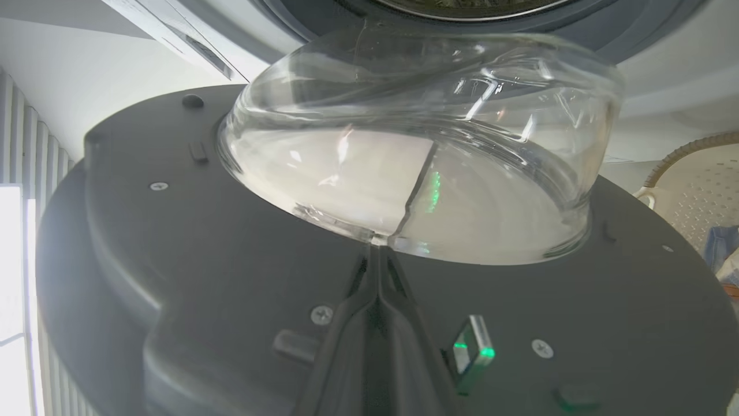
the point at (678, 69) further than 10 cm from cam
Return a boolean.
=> true
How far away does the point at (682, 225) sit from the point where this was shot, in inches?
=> about 13.3 in
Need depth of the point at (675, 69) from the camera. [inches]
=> about 7.9 in
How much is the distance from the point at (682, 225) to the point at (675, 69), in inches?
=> about 9.7 in
